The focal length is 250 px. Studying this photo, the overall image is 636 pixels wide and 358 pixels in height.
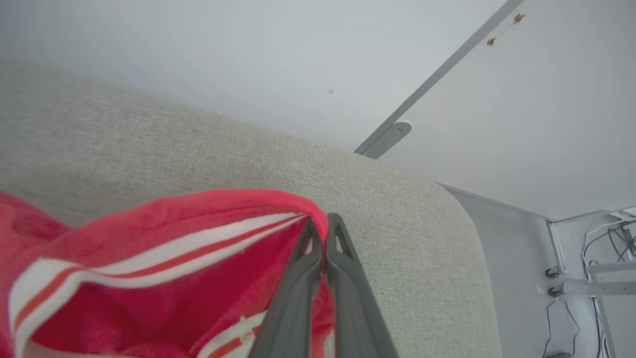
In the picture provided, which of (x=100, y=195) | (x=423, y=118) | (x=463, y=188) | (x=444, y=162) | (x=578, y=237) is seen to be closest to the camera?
(x=100, y=195)

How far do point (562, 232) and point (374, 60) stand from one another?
1210 millimetres

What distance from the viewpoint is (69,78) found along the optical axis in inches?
6.93

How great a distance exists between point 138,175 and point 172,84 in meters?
0.196

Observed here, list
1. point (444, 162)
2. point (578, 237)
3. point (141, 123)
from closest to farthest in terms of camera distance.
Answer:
point (141, 123) < point (444, 162) < point (578, 237)

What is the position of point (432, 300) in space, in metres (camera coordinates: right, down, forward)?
(0.112, 0.118, 0.233)

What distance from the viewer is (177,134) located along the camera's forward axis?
188 millimetres

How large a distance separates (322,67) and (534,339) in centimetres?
110.8

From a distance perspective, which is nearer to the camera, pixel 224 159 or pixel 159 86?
pixel 224 159

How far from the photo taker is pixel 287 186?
0.209m

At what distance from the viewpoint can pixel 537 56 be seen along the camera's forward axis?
1.015ft

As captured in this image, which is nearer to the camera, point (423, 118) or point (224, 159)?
point (224, 159)

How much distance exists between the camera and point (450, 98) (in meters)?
0.382

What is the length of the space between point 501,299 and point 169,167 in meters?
1.029

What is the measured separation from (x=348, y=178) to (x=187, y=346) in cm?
17.8

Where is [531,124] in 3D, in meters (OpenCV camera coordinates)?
(0.393, -0.098, 0.433)

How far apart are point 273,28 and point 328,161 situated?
146 mm

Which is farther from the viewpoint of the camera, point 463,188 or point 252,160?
point 463,188

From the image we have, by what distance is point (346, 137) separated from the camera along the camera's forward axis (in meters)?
0.414

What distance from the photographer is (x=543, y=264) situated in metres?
0.920

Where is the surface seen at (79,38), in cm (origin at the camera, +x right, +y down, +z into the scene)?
(-25.5, -15.0, 24.9)

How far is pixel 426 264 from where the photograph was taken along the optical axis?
246 mm

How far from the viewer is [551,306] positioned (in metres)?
0.861
